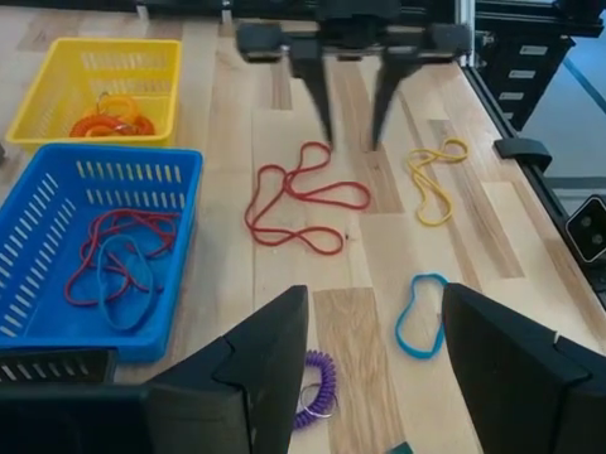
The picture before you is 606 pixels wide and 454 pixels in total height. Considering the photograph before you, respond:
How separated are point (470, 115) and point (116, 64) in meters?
0.38

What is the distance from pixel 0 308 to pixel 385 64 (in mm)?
307

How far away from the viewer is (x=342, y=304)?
11.76 inches

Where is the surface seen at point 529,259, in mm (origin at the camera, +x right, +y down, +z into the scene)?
(194, 28, 331)

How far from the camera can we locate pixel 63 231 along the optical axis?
1.047 ft

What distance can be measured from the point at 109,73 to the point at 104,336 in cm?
27.4

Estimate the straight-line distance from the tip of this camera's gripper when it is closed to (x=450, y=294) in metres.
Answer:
0.02

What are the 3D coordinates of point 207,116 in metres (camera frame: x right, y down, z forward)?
(-0.098, -0.114, 0.435)

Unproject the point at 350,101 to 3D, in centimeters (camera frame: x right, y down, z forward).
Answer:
(5.5, -14.4, 46.7)

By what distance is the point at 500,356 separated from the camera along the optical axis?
0.238ft

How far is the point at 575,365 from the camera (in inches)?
2.33

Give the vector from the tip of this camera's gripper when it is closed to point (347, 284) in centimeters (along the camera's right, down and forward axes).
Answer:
(1.4, 2.4, 20.2)

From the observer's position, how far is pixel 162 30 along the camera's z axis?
545 mm

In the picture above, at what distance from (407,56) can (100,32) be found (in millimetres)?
414

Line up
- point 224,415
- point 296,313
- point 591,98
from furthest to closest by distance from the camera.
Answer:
point 591,98, point 296,313, point 224,415

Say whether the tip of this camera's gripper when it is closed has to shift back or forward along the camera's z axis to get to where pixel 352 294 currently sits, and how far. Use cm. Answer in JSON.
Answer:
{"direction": "forward", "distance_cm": 19.7}

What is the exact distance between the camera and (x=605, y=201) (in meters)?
0.30

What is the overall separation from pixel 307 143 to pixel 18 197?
0.786ft

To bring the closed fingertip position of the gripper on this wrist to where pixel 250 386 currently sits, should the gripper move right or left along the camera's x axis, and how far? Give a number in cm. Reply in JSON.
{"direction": "left", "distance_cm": 2.8}

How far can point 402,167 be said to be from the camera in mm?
399

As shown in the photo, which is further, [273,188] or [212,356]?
[273,188]

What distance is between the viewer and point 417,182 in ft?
1.26

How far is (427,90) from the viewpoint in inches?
19.38

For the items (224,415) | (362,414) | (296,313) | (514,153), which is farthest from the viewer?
(514,153)

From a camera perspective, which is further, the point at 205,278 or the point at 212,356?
the point at 205,278

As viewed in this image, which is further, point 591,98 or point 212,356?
point 591,98

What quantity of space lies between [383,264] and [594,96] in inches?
96.32
